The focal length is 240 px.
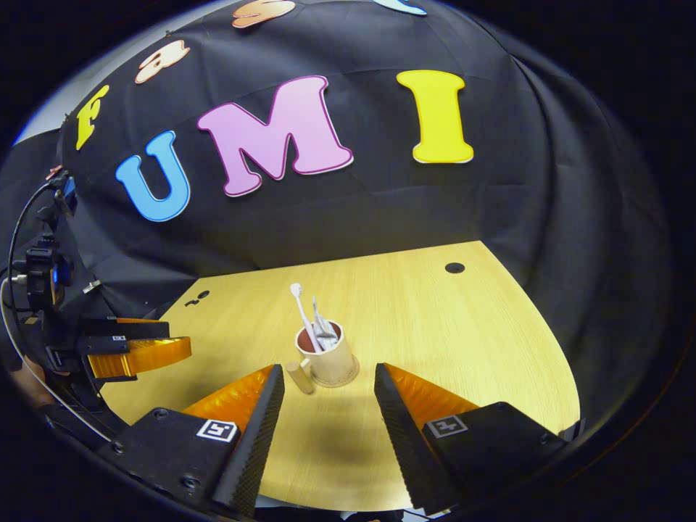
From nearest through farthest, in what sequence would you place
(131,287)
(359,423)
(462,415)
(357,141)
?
(462,415)
(359,423)
(357,141)
(131,287)

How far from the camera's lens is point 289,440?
0.778 ft

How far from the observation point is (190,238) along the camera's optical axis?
0.669 meters

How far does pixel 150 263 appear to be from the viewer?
688 mm

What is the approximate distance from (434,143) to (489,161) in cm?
16.7

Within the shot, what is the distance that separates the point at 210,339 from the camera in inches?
19.45

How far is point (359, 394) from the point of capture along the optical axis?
12.08 inches

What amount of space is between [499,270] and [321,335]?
464mm

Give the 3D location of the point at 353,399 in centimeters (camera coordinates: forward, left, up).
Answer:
(29.9, -1.5, -24.1)

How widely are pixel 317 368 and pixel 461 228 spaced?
1.877 feet

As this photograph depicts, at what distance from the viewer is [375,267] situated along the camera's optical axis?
650 mm

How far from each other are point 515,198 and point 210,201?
2.981ft

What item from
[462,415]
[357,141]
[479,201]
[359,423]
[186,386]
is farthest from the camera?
[479,201]

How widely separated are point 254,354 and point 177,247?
0.563 m

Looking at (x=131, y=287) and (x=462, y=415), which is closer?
(x=462, y=415)

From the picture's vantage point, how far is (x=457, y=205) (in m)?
0.583

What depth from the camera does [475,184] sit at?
53.6cm

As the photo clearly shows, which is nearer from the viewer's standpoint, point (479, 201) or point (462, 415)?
point (462, 415)

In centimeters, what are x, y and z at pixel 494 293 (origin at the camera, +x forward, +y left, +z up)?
(43.1, -32.3, -7.7)

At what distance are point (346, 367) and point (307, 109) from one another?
24.27 inches

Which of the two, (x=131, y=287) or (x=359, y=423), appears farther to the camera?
(x=131, y=287)

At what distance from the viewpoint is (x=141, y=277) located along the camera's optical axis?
2.237 feet

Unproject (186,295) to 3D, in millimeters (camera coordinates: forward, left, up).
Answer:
(748, 631, -152)
